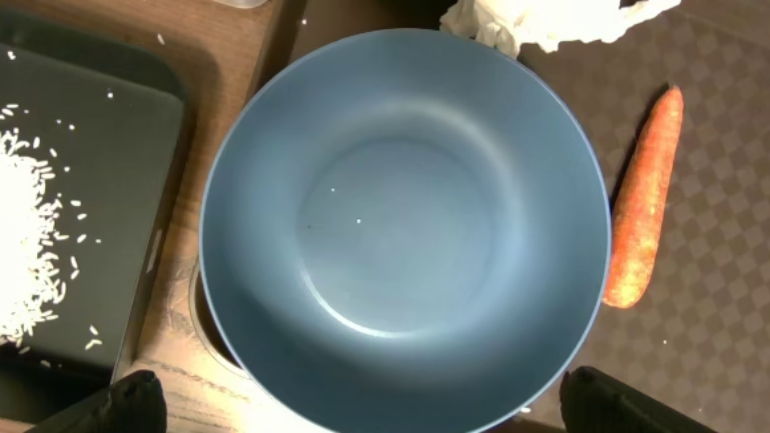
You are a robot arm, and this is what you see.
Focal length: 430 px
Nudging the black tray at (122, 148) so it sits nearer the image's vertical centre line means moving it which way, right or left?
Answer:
Right.
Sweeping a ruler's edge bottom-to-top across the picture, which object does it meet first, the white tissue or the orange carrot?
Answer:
The orange carrot.
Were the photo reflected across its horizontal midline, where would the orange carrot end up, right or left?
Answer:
Right.
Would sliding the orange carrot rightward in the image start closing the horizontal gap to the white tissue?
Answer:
No.
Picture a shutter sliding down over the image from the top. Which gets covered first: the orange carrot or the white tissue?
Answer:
The white tissue.
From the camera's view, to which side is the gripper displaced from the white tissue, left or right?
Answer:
Left.
